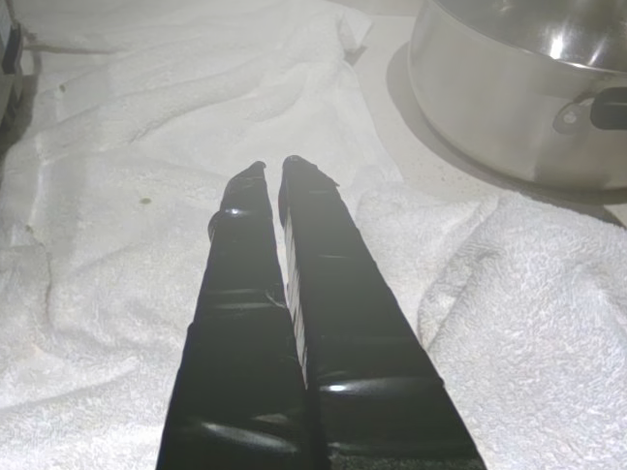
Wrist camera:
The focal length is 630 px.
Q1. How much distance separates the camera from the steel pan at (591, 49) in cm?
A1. approx. 56.1 centimetres

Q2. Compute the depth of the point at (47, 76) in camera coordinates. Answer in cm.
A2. approx. 50.0 centimetres

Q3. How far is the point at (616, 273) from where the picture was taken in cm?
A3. approx. 31.5 centimetres

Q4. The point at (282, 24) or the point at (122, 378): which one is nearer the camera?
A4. the point at (122, 378)

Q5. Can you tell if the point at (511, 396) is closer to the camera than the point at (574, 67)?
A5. yes

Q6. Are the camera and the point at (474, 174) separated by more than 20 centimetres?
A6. yes

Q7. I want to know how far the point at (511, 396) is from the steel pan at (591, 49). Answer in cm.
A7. approx. 39.1 centimetres

